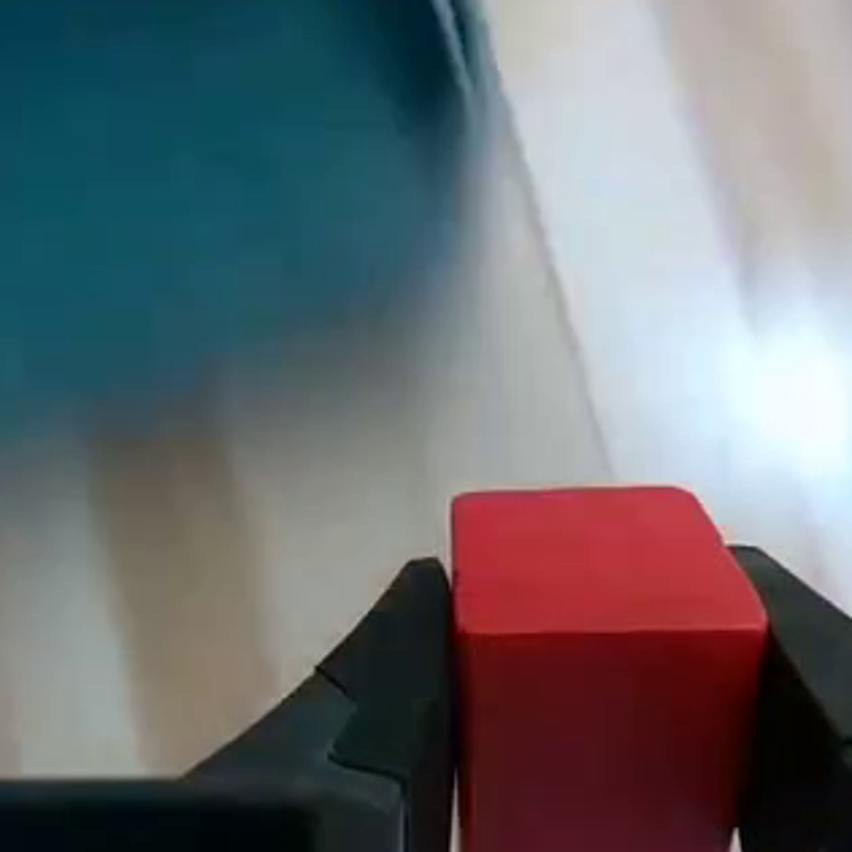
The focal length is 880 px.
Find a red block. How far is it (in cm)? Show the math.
Location: (607, 607)
Edge pixels: (461, 712), (753, 712)
Span in pixels = 753 − 461 = 292 px
Actual span ≈ 2.5 cm
Depth = focal length × actual span / span in pixels = 880 × 2.5 / 292 = 7.5 cm
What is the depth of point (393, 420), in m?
0.233
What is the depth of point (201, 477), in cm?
23.8
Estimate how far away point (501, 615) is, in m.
0.076
